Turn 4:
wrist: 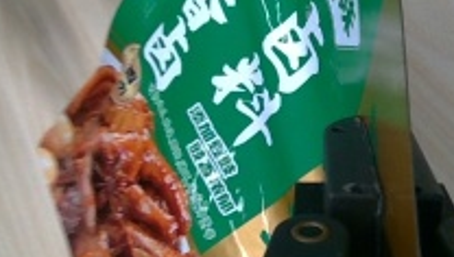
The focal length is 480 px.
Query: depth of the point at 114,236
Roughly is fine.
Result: 222 millimetres
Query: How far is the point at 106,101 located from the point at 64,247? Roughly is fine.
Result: 73 millimetres
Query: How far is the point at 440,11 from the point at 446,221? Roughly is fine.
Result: 132 millimetres
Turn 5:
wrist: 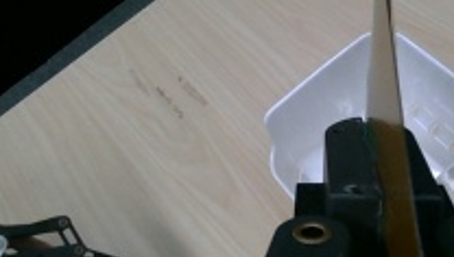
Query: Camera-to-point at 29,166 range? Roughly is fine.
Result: 521 millimetres
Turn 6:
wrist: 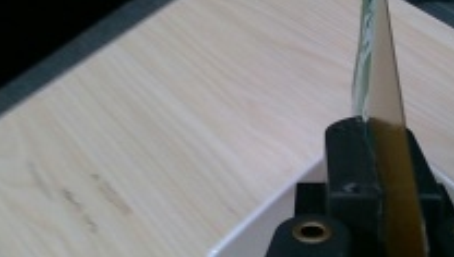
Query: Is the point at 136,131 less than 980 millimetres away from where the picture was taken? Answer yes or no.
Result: yes
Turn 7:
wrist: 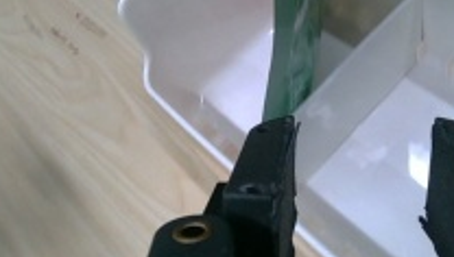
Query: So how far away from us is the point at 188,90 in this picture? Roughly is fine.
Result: 327 millimetres
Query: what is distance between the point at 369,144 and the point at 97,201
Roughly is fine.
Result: 183 millimetres
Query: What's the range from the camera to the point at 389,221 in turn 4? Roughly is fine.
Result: 76 millimetres
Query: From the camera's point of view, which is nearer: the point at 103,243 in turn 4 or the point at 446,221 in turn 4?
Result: the point at 446,221 in turn 4
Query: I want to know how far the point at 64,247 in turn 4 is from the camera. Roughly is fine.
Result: 246 millimetres
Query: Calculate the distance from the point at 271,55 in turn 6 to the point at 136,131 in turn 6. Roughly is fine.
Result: 135 millimetres
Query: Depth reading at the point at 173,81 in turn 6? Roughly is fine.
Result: 439 millimetres
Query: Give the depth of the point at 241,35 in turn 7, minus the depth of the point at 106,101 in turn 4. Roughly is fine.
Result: 99 millimetres
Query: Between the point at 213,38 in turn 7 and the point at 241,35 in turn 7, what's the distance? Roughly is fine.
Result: 24 millimetres
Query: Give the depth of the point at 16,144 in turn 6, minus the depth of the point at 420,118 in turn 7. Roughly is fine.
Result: 172 millimetres
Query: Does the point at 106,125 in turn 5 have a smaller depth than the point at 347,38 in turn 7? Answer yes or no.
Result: no
